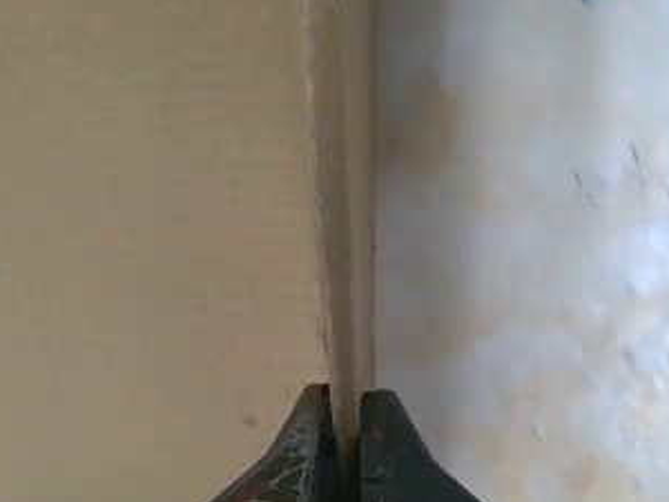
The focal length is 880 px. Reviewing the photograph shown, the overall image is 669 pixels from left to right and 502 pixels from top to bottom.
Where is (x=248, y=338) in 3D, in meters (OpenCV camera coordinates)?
(-0.018, 0.018, 0.184)

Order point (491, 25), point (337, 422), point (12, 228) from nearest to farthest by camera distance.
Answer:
point (337, 422), point (491, 25), point (12, 228)

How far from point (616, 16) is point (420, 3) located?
36mm

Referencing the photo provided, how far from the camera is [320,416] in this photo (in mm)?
128

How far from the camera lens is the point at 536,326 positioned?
0.575 feet

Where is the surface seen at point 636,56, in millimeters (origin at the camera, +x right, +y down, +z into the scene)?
(56, -36, 161)

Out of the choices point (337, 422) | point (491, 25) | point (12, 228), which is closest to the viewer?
point (337, 422)

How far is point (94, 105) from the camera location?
7.01 inches

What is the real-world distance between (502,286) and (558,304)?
0.012m

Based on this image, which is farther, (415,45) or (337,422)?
(415,45)

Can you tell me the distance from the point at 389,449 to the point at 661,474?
3.63 inches

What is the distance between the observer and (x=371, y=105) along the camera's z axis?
0.546 ft

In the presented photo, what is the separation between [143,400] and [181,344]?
0.016m

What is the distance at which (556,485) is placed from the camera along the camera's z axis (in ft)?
0.597

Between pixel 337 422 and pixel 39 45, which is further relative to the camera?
pixel 39 45

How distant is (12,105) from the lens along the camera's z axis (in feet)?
0.593

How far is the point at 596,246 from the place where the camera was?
170mm

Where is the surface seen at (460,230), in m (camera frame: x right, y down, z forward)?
(0.025, -0.004, 0.173)

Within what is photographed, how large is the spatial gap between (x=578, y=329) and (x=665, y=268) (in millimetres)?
21

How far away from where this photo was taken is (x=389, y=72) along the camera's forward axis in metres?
0.169

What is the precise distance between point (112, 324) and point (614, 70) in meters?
0.114

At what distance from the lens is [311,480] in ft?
0.331
